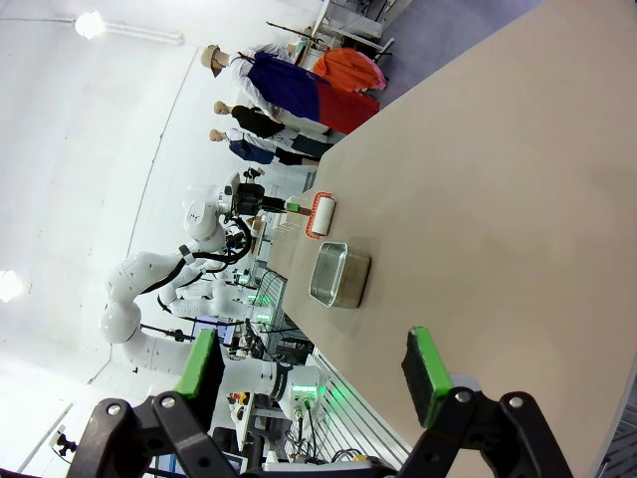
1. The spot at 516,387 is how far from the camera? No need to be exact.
1 foot
